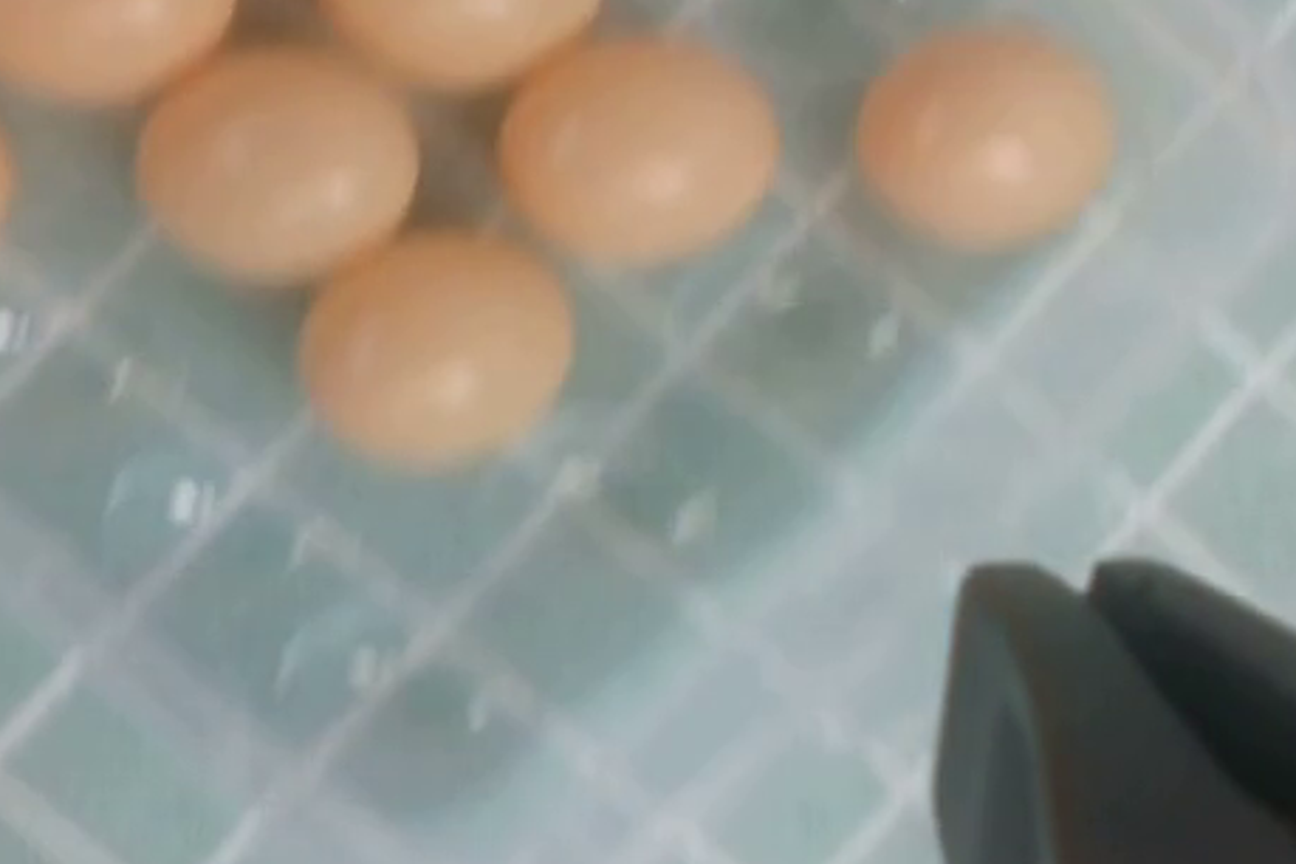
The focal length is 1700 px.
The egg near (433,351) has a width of 51 mm.
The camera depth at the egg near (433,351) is 295 mm.
